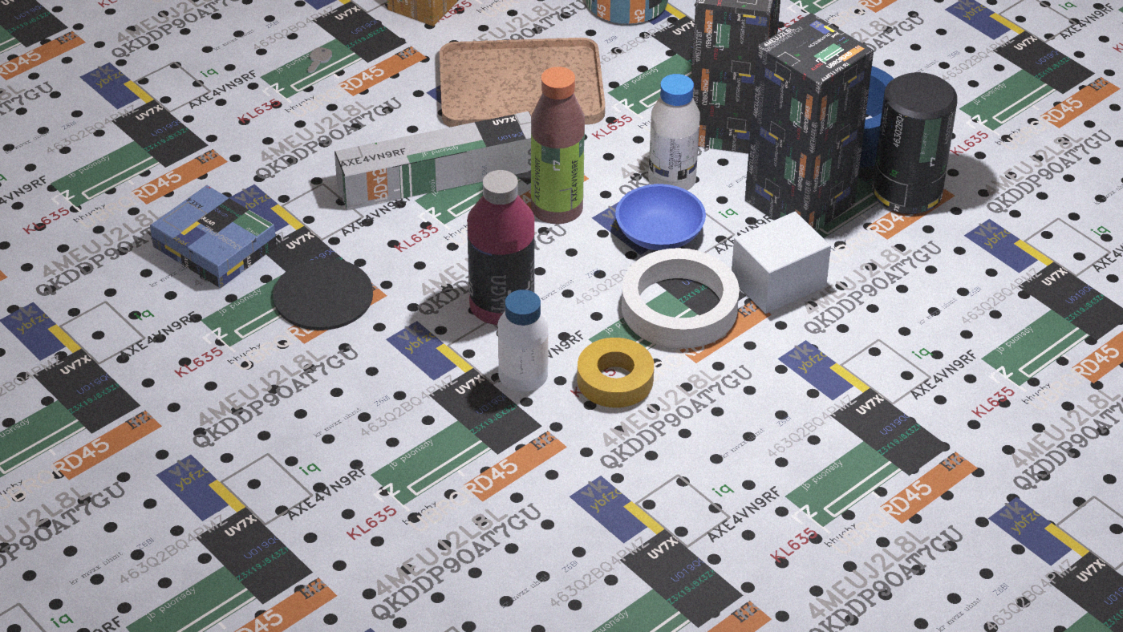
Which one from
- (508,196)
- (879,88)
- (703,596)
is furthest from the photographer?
(879,88)

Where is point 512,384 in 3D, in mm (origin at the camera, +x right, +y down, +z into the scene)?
(-42, 59, 2051)

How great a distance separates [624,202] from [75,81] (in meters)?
0.574

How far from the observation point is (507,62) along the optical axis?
2.375 metres

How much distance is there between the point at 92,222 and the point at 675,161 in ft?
1.780

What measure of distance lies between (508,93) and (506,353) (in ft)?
1.310

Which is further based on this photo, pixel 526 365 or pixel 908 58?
pixel 908 58

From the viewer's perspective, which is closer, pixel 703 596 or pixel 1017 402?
pixel 703 596

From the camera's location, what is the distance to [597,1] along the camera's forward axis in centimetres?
241.3

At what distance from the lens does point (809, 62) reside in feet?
6.850

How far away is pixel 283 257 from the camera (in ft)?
7.130

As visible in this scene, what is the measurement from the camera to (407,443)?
2.011 metres

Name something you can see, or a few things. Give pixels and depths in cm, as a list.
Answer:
- bowl [660, 216]: 221.1 cm

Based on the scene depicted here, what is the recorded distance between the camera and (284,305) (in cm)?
212.3

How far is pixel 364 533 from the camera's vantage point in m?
1.939

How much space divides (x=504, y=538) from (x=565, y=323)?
0.254m

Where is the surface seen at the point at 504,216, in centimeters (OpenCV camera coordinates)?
(-4.8, -8.5, 203.8)

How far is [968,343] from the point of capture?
2100 mm
